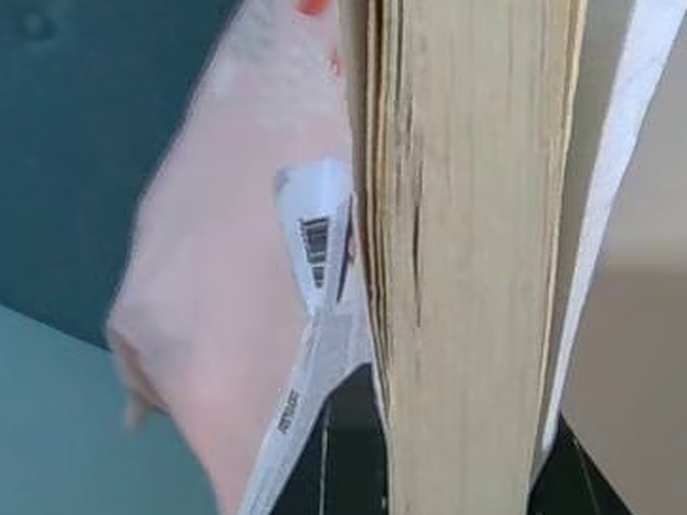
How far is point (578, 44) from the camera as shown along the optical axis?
75 millimetres

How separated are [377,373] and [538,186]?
0.024 metres

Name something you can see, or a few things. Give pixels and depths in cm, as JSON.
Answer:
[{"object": "yellowed pages", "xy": [466, 222], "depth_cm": 7.3}]

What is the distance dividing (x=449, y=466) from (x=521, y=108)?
0.035m

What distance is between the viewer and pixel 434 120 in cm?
7.4

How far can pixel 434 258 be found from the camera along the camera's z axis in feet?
0.240

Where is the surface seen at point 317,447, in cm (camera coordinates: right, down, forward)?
(-0.3, 2.0, 7.9)

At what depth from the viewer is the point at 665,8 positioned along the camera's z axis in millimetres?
84

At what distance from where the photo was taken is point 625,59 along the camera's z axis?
8.1cm

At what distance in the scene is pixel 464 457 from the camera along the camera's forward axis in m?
0.071

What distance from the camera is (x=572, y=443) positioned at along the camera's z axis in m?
0.082

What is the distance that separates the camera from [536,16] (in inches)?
2.92

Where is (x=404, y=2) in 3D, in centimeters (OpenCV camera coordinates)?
(0.6, -2.4, 7.3)
